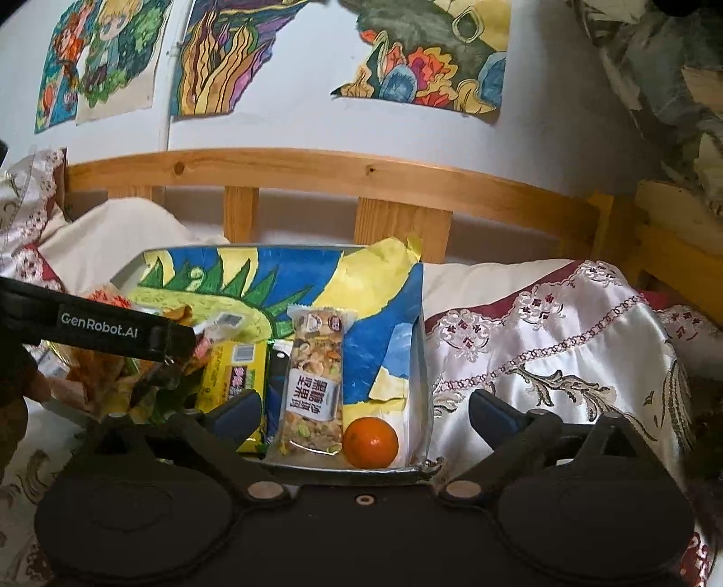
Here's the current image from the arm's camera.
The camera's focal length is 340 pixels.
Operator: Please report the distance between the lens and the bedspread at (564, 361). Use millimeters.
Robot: Maybe 212 mm.
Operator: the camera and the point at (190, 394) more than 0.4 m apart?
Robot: no
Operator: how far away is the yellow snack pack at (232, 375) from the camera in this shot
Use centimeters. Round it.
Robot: Estimated at 23 cm.
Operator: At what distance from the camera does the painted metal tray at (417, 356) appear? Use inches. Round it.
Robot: Somewhere near 10 in.
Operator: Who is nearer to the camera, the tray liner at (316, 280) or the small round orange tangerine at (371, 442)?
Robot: I'd say the small round orange tangerine.
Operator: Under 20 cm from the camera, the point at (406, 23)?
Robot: no
